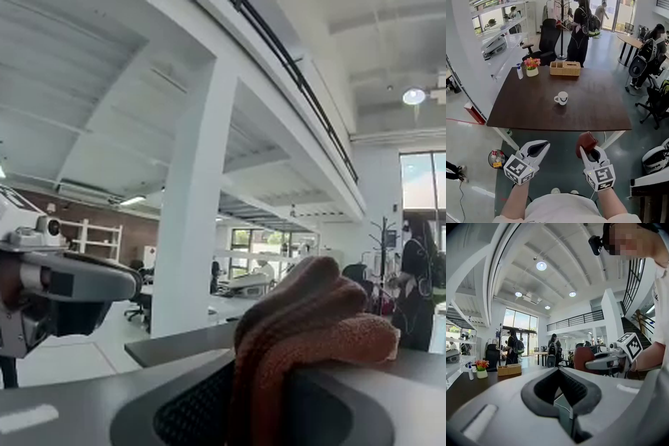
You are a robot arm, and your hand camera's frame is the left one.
Checking: how far is the cloth at (302, 330) from my camera right now? Reply in plain English. Maybe 0.08 m.
I want to know how far the spot at (187, 191) is from the cloth at (302, 330). Reply in plain English. About 1.22 m.
Depth difference? the spot at (369, 195) vs. the spot at (187, 191). Reply in plain English. That's about 3.88 m.
Is the spot at (177, 159) less than 0.6 m out from the lens? Return a boolean. False
